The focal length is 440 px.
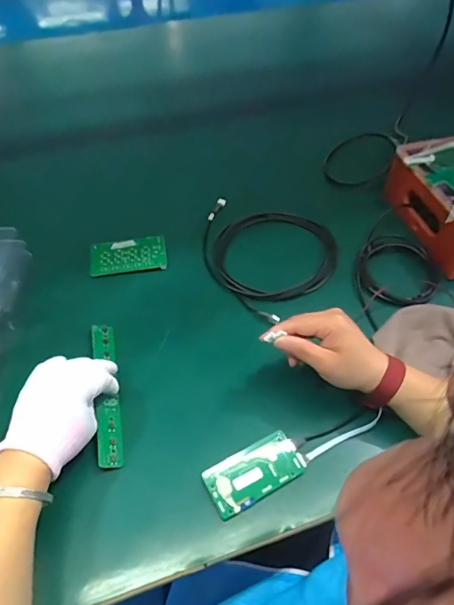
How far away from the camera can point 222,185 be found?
108.6 cm

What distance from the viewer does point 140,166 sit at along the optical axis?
1.061 m

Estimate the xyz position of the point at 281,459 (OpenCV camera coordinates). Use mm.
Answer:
(56, 162, 456)

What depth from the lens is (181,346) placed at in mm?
566

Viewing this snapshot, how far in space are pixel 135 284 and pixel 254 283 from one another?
0.542 ft

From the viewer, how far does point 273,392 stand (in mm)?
514

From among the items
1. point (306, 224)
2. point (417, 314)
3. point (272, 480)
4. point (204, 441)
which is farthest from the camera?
point (306, 224)

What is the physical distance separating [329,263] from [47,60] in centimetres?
98.5

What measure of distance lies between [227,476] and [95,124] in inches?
33.45

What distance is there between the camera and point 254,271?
0.611m

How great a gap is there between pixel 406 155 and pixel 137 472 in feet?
1.853

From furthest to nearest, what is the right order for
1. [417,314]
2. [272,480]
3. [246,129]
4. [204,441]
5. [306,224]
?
[246,129], [306,224], [417,314], [204,441], [272,480]

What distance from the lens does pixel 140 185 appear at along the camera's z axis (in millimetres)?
1088

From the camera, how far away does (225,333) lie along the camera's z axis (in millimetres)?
570

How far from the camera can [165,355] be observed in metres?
0.556

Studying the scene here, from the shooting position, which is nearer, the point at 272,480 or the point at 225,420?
the point at 272,480

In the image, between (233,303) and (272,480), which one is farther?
(233,303)

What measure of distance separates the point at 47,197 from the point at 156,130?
11.79 inches

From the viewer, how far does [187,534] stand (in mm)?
450

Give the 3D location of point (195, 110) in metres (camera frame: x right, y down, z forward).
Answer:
(-0.069, -0.421, 0.970)

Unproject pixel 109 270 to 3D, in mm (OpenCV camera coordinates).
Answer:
(-164, -45, 615)

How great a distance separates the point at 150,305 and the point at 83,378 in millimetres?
159

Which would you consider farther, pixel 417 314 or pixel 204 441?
pixel 417 314
